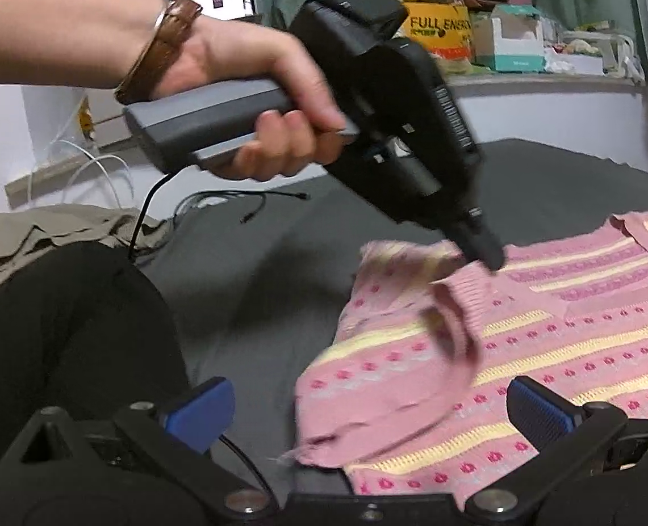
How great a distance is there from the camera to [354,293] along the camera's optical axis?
37.1 centimetres

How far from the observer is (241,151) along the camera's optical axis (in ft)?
0.687

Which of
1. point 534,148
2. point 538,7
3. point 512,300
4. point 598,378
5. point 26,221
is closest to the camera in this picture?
point 598,378

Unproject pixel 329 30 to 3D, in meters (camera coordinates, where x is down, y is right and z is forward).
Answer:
(-0.123, 0.000, 0.200)

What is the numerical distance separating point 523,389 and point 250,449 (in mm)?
184

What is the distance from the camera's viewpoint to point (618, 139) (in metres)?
1.062

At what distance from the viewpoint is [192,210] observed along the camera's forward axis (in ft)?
2.242

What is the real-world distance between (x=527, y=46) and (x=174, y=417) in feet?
3.751

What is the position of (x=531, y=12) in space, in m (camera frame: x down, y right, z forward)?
(-0.653, 0.506, 0.847)

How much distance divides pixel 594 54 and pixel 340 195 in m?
1.013

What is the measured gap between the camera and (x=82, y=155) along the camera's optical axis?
0.580 m

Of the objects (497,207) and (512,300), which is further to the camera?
(497,207)

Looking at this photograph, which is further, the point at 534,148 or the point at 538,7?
the point at 538,7

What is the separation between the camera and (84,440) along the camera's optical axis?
0.071 m

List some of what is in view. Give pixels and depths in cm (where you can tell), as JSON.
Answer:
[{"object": "yellow box", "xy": [437, 29], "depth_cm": 104.6}, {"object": "lifted sleeve", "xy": [410, 318]}]

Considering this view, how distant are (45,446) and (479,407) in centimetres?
23.2

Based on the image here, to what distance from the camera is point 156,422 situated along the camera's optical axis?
0.081 meters

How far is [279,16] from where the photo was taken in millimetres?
1167
